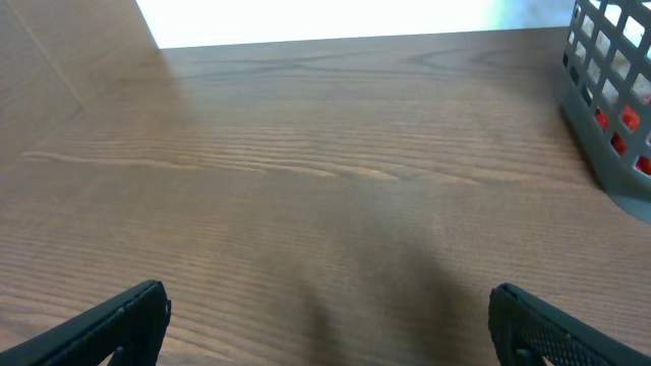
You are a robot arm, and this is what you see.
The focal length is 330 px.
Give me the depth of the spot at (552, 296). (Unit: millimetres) 220 mm.
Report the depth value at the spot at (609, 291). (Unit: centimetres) 21.8 cm.
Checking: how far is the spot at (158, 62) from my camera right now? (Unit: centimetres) 63.0 cm.
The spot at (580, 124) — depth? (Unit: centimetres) 30.9 cm.
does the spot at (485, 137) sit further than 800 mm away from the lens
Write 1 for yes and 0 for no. 0
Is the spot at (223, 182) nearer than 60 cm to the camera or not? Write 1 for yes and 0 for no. 1
